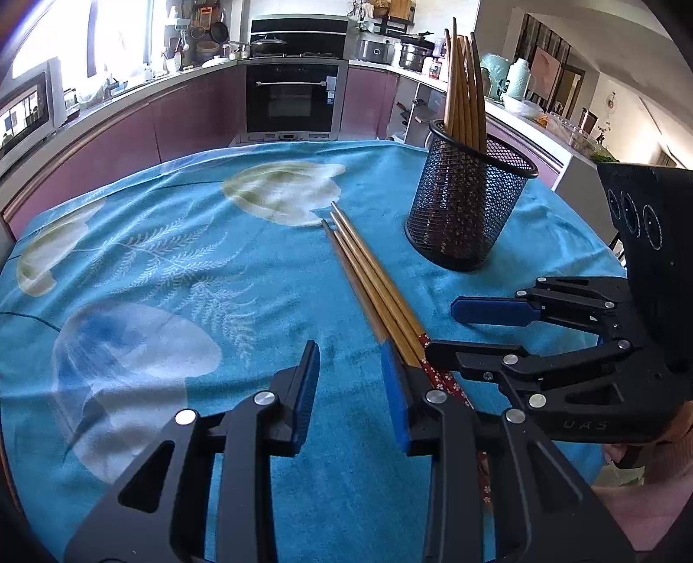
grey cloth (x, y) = grey cloth not found
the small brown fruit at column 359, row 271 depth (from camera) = not found
